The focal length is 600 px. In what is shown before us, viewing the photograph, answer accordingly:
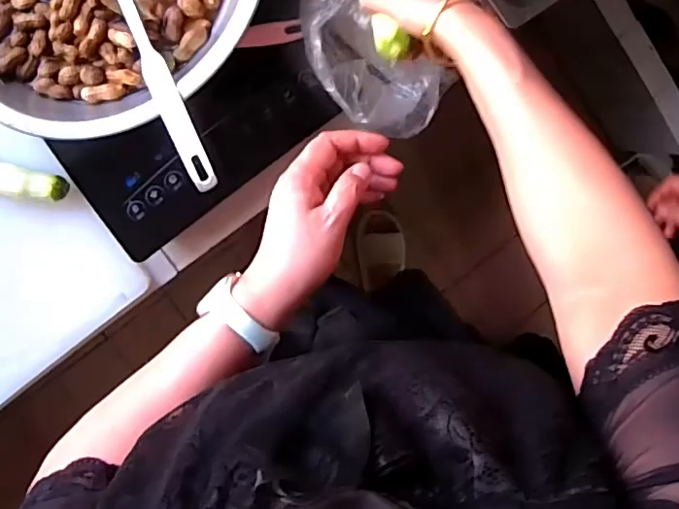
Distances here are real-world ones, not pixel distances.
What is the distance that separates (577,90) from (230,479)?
65.50 inches

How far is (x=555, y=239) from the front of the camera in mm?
374

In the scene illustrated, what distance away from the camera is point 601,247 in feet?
1.157

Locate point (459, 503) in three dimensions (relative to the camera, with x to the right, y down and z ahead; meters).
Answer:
(0.056, 0.114, 0.254)

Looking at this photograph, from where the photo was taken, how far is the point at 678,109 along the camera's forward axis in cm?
119.1

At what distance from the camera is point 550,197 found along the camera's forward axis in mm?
376

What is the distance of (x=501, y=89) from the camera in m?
0.400

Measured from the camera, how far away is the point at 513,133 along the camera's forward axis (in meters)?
0.394

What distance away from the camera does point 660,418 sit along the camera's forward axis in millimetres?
256

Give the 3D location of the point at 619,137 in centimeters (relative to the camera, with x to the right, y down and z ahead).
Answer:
(81.7, -33.0, 157.3)

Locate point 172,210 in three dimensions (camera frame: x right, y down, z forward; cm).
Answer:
(-17.1, -4.5, 59.2)

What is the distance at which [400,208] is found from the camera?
139.5cm

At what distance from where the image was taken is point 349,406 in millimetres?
314
